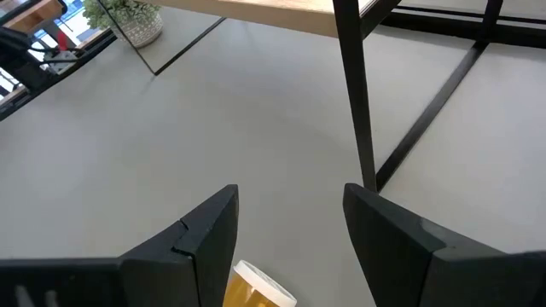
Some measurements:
<question>whether pixel (151,48) is farther from the viewer than the orange bottle at (255,288)
Answer in JSON.</question>
<answer>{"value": true}</answer>
<question>Tell me the distance between the camera and pixel (521,273). (Unit: cm) Roughly is fine. Answer in JSON.</question>
<answer>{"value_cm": 4}</answer>
<question>Looking at this photo, what's the depth of pixel (496,117)? (Unit: cm) Roughly is fine. Answer in JSON.</question>
<answer>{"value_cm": 23}</answer>
<question>What depth does the camera see pixel (264,130) at? (Unit: cm) Roughly is fine. Answer in JSON.</question>
<answer>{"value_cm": 31}</answer>
<question>Pixel (330,228) vs pixel (415,97): is the first one nearer the camera? Answer in JSON.</question>
<answer>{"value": true}</answer>
